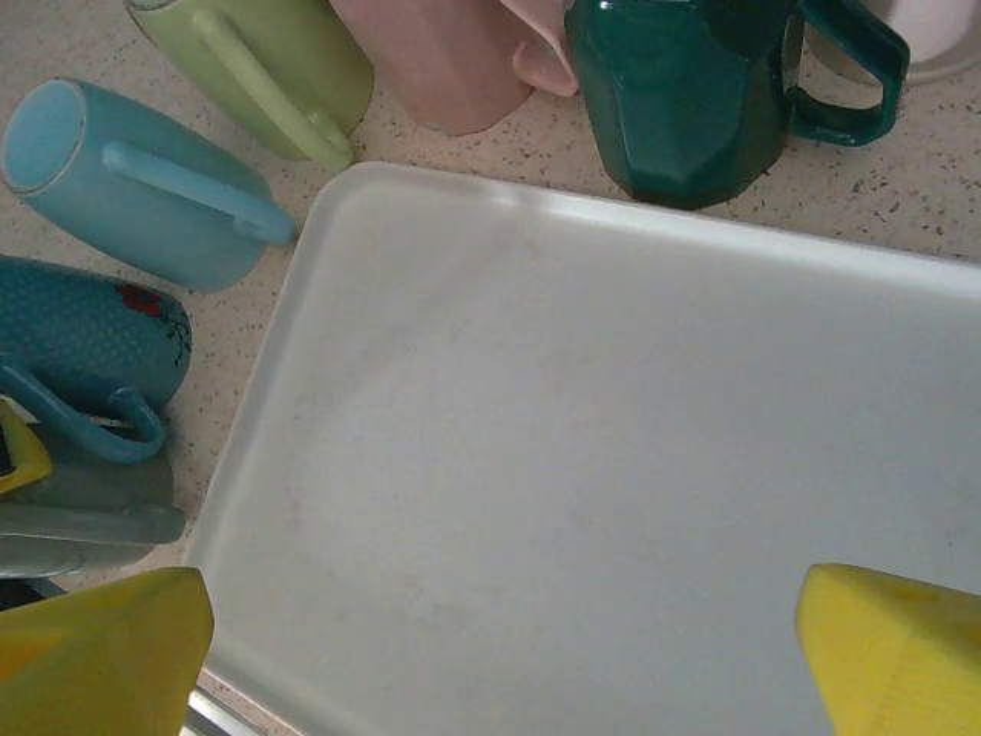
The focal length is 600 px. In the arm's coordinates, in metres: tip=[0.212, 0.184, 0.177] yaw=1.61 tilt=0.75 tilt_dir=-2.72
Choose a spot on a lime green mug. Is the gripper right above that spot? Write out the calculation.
Lime green mug: at (261, 69)
Going straight down, the gripper lands at: (637, 544)
Error right in the image ≈ -0.142 m
Error up in the image ≈ 0.208 m
Image right, in the arm's axes = (cos(yaw), sin(yaw)) = (cos(1.61), sin(1.61)) = (-0.039, 0.999)
Image up, in the arm's axes = (-sin(yaw), cos(yaw)) = (-0.999, -0.039)
Move = error right * image right + error up * image up = -0.142 * (-0.039, 0.999) + 0.208 * (-0.999, -0.039) = (-0.202, -0.150) m
Goal = tip + move = (0.212, 0.184) + (-0.202, -0.150) = (0.010, 0.034) m
Length of the move = sqrt((-0.202)^2 + (-0.150)^2) = 0.252 m
Lined up (within 0.02 m)? 0.252 >= 0.02, so no
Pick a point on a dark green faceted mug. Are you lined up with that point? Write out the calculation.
Dark green faceted mug: at (682, 92)
Going straight down, the gripper lands at: (637, 544)
Error right in the image ≈ 0.034 m
Error up in the image ≈ 0.145 m
Image right, in the arm's axes = (cos(yaw), sin(yaw)) = (cos(1.61), sin(1.61)) = (-0.039, 0.999)
Image up, in the arm's axes = (-sin(yaw), cos(yaw)) = (-0.999, -0.039)
Move = error right * image right + error up * image up = 0.034 * (-0.039, 0.999) + 0.145 * (-0.999, -0.039) = (-0.146, 0.028) m
Goal = tip + move = (0.212, 0.184) + (-0.146, 0.028) = (0.066, 0.212) m
Length of the move = sqrt((-0.146)^2 + 0.028^2) = 0.149 m
Lined up (within 0.02 m)? 0.149 >= 0.02, so no
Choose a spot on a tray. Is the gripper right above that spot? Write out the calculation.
Tray: at (613, 399)
Going straight down, the gripper lands at: (637, 544)
Error right in the image ≈ -0.006 m
Error up in the image ≈ 0.060 m
Image right, in the arm's axes = (cos(yaw), sin(yaw)) = (cos(1.61), sin(1.61)) = (-0.039, 0.999)
Image up, in the arm's axes = (-sin(yaw), cos(yaw)) = (-0.999, -0.039)
Move = error right * image right + error up * image up = -0.006 * (-0.039, 0.999) + 0.060 * (-0.999, -0.039) = (-0.060, -0.008) m
Goal = tip + move = (0.212, 0.184) + (-0.060, -0.008) = (0.152, 0.176) m
Length of the move = sqrt((-0.060)^2 + (-0.008)^2) = 0.061 m
Lined up (within 0.02 m)? 0.061 >= 0.02, so no
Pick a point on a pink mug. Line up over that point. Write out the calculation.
Pink mug: at (445, 54)
Going straight down, the gripper lands at: (637, 544)
Error right in the image ≈ -0.060 m
Error up in the image ≈ 0.205 m
Image right, in the arm's axes = (cos(yaw), sin(yaw)) = (cos(1.61), sin(1.61)) = (-0.039, 0.999)
Image up, in the arm's axes = (-sin(yaw), cos(yaw)) = (-0.999, -0.039)
Move = error right * image right + error up * image up = -0.060 * (-0.039, 0.999) + 0.205 * (-0.999, -0.039) = (-0.202, -0.068) m
Goal = tip + move = (0.212, 0.184) + (-0.202, -0.068) = (0.010, 0.116) m
Length of the move = sqrt((-0.202)^2 + (-0.068)^2) = 0.213 m
Lined up before the move (within 0.02 m)? 0.213 >= 0.02, so no
